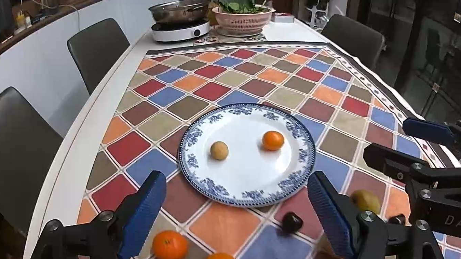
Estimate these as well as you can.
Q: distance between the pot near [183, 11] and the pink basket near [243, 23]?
Around 23.0 centimeters, point to point.
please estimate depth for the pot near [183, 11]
Looks like 68.0 centimeters.
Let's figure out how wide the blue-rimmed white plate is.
21.1 centimeters
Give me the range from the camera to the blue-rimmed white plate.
Close to 29.6 centimeters.
